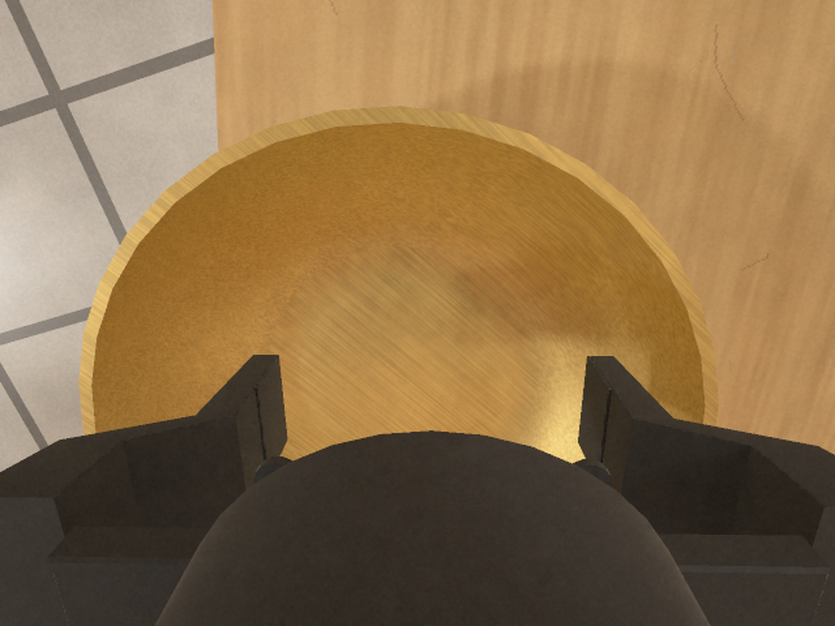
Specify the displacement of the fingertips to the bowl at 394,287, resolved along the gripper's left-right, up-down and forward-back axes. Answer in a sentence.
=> The fingertips will meet the bowl after a gripper-frame move of 11 mm left, 14 mm up and 38 mm forward.
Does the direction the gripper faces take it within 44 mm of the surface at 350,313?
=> Yep
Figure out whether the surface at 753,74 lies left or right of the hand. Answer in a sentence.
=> With the gripper as reference, the surface at 753,74 sits to the right.
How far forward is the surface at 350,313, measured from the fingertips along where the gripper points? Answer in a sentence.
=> Along the tool axis, the surface at 350,313 sits beyond the tool tip by 38 mm.
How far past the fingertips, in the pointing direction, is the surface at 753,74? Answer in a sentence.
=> The along-axis distance from the fingertips to the surface at 753,74 works out to 43 mm.
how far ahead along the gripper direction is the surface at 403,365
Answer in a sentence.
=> Along the tool axis, the surface at 403,365 sits beyond the tool tip by 37 mm.
